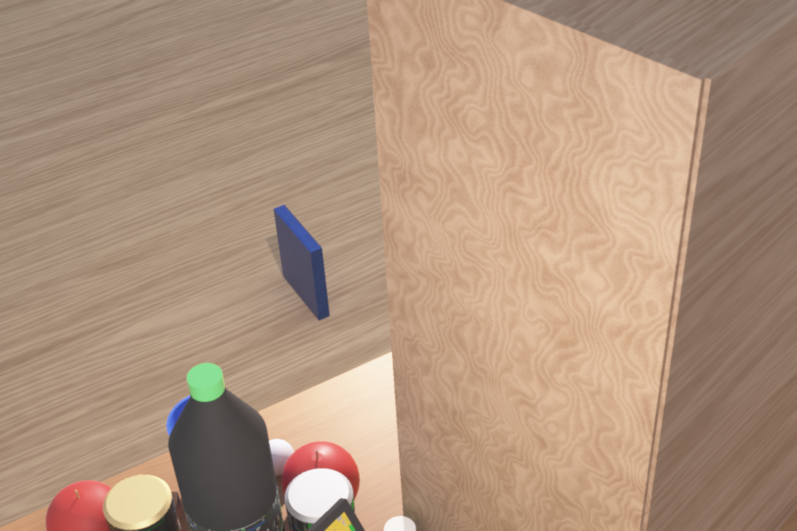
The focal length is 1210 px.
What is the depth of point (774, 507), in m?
1.192
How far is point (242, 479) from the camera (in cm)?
105.2
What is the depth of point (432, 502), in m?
1.144
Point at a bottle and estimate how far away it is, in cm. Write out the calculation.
Position in the image: (223, 460)
Opposite edges: (171, 459), (269, 442)
Span in the image = √((269 − 171)² + (459 − 442)²) = 99 px
Real span ≈ 8.6 cm
Depth = focal length × real span / span in the image = 1210 × 8.6 / 99 = 105.1 cm
